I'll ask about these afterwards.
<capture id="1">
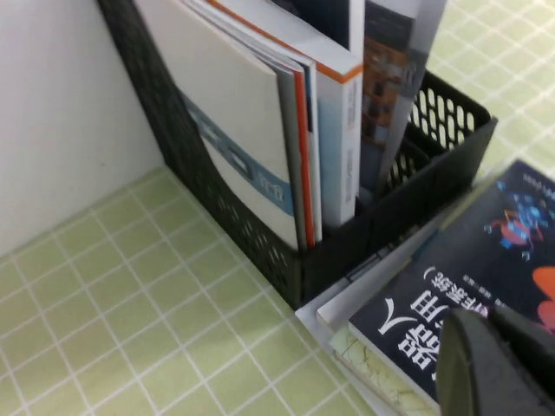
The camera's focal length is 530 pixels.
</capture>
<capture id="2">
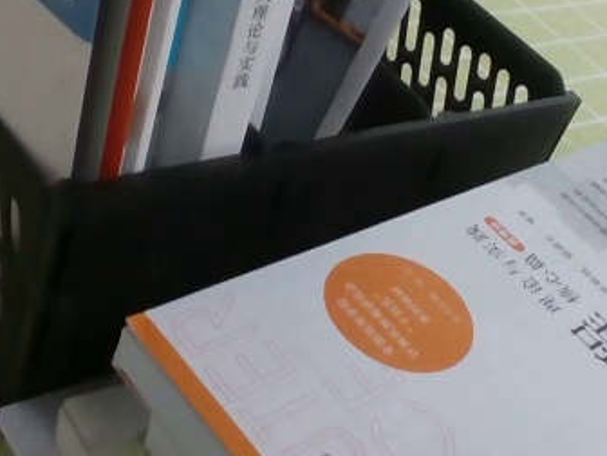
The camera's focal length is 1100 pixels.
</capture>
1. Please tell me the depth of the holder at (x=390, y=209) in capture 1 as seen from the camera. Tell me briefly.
Maybe 0.489 m.
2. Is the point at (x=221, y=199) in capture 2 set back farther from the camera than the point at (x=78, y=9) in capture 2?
yes
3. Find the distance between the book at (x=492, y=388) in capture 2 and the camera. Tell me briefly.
0.357 m, roughly.
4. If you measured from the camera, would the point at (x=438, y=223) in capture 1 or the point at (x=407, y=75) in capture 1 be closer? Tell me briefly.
The closer one is the point at (x=407, y=75) in capture 1.
